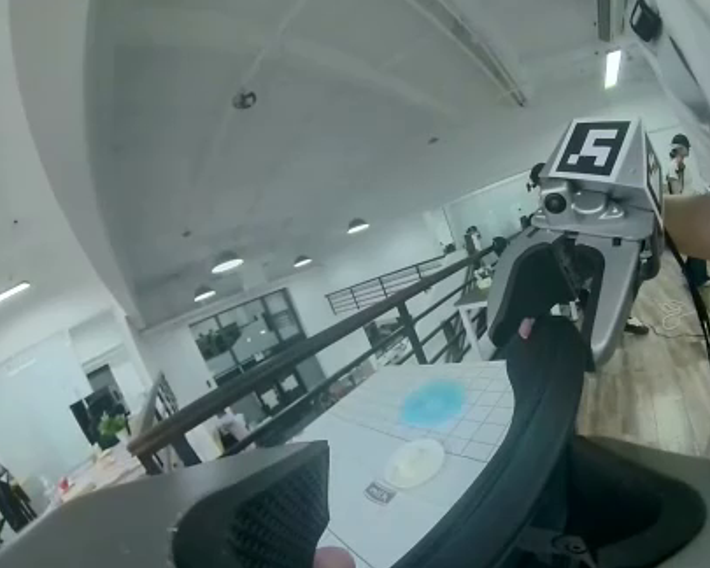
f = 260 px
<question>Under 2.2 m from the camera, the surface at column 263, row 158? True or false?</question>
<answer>False.</answer>
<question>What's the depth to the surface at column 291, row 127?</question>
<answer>~3.23 m.</answer>
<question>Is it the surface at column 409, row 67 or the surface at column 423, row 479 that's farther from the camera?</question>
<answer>The surface at column 409, row 67.</answer>
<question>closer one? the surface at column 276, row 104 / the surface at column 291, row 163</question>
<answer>The surface at column 276, row 104.</answer>
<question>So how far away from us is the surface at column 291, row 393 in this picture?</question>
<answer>~7.70 m.</answer>
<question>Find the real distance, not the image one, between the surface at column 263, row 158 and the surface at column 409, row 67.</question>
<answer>~2.21 m.</answer>
